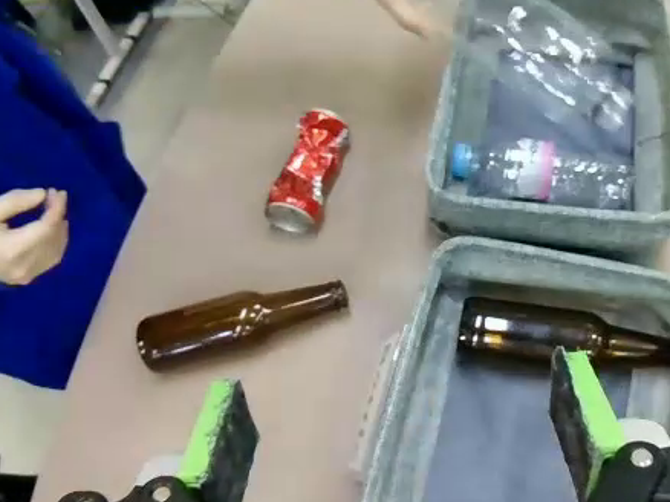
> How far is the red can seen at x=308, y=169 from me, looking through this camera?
21.1 inches
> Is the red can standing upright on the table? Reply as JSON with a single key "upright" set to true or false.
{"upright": false}
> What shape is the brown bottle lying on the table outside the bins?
Cylindrical with a tapered neck
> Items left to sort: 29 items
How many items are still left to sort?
29 items
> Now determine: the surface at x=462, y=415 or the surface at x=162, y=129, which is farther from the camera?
The surface at x=162, y=129
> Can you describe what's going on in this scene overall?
A gripper with bright green-edged jaws is over a table where a crushed red can and a brown bottle are lying. To the right are two grey bins, one holding clear plastic bottles and the other holding a brown bottle, so it looks like a sorting task. Someone in blue is standing beside the table on the left.
